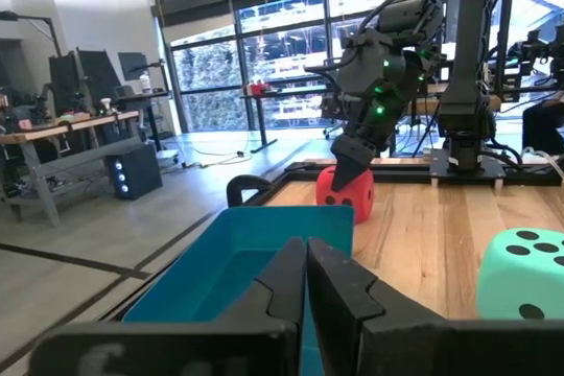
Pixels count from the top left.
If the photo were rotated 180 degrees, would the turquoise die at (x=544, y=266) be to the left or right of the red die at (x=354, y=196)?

left

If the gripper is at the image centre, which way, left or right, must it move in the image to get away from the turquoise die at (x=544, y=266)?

left

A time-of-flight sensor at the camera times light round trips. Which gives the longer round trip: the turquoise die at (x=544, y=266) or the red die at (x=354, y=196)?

the red die

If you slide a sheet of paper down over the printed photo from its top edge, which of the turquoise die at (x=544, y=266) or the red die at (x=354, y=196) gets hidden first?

the red die

